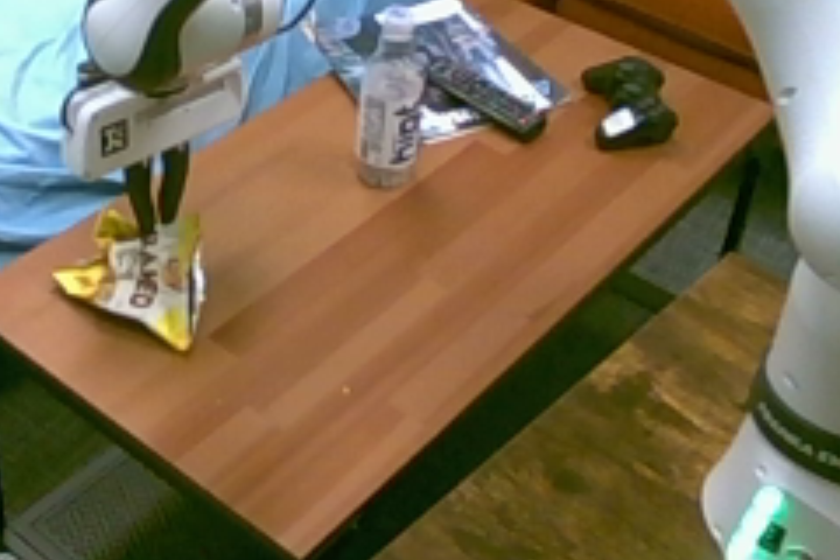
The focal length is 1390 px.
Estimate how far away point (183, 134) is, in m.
1.318
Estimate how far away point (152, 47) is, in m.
1.084
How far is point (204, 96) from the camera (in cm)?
131.9
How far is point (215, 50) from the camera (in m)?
1.132
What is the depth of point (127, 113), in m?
1.262
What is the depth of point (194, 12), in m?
1.062
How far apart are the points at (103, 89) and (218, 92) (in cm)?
13.2
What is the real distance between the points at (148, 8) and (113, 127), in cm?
20.8
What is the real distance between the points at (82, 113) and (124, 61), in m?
0.145
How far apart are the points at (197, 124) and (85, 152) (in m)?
0.132
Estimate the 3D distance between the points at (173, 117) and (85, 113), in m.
0.103
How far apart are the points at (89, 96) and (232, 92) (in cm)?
16.5
